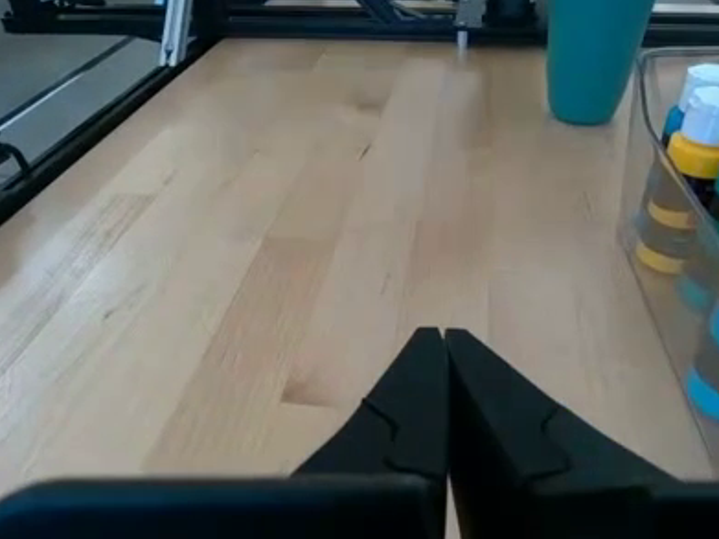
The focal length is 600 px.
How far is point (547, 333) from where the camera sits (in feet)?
1.001

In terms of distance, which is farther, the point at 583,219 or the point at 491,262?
the point at 583,219

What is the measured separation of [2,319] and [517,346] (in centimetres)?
27.8

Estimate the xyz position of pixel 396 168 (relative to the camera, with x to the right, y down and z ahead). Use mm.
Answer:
(29, -77, 452)

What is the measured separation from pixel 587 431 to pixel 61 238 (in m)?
0.400

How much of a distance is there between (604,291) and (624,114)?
9.92 inches

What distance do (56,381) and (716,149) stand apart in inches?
13.45

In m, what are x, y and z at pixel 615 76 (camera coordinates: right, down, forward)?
(0.206, -0.155, 0.465)

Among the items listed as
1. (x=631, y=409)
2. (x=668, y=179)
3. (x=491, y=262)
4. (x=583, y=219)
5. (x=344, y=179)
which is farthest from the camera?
(x=344, y=179)

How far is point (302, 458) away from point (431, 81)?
1.431ft

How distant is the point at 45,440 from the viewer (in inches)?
10.63

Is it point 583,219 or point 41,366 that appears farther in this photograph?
point 583,219

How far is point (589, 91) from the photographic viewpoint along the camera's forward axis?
1.550 ft

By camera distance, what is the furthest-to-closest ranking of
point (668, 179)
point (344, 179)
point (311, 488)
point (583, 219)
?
point (344, 179) → point (583, 219) → point (668, 179) → point (311, 488)

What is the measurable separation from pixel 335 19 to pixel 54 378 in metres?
0.562

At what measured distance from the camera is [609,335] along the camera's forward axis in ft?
0.989

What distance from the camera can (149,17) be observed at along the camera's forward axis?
760 mm

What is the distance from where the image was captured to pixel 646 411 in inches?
10.35

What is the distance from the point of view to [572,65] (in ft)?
1.527

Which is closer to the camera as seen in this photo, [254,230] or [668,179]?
[668,179]

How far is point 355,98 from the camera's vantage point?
56.1 centimetres

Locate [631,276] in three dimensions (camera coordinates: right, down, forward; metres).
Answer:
(0.158, 0.004, 0.338)

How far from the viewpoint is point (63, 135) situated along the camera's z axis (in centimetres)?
52.1
